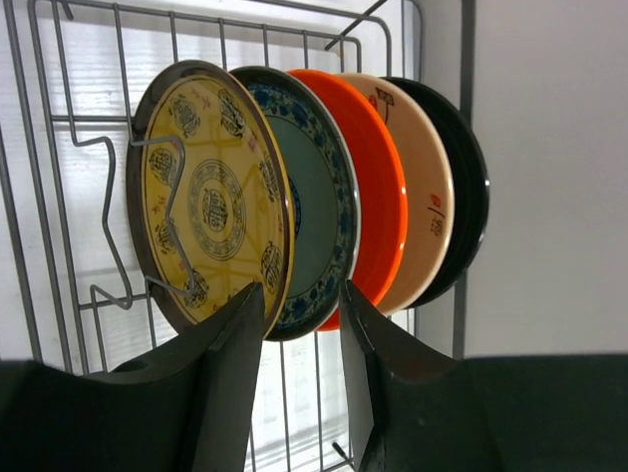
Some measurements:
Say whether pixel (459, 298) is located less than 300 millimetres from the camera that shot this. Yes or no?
No.
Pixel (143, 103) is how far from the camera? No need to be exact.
About 22 centimetres from the camera.
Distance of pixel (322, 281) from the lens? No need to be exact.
Estimated at 20 centimetres.
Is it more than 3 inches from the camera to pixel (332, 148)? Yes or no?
Yes.
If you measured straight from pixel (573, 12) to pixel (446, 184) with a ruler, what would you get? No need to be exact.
That's roughly 19 centimetres.
